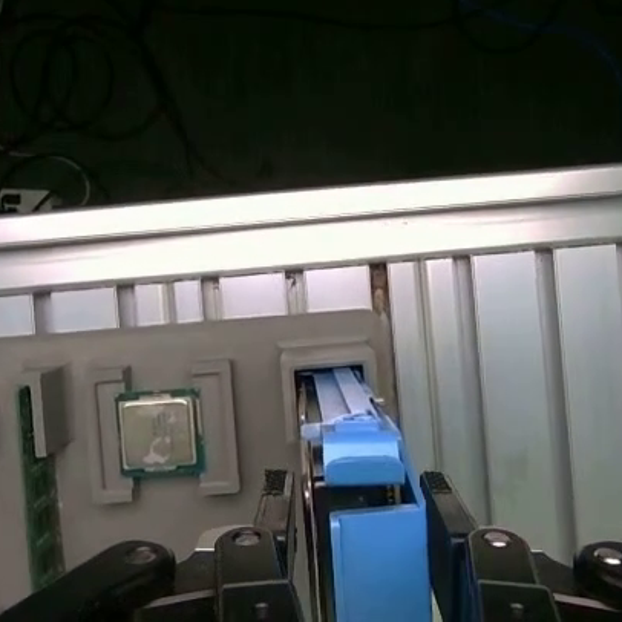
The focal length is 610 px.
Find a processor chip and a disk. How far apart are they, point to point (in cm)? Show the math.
Processor chip: pixel (158, 435), depth ≈ 26.4 cm
Disk: pixel (350, 445), depth ≈ 14.1 cm
Difference across the image ≈ 8.5 cm
Depth difference = 26.4 - 14.1 = 12.3 cm
Distance = √(difference across the image² + depth difference²) = √(8.5² + 12.3²) = 15.0 cm
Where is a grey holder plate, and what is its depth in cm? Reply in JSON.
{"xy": [245, 348], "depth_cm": 27.8}
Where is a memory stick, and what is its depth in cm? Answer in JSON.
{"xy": [36, 477], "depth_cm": 25.6}
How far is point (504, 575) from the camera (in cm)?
9.5
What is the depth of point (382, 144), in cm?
113.1
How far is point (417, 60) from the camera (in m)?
1.134
